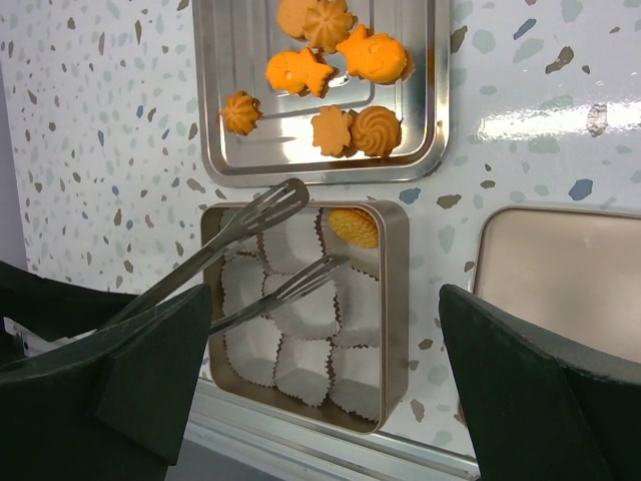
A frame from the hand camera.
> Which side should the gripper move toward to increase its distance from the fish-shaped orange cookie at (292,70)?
Right
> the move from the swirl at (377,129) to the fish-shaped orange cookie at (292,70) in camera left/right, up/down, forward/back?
7.0 cm left, then 6.0 cm up, then 2.7 cm forward
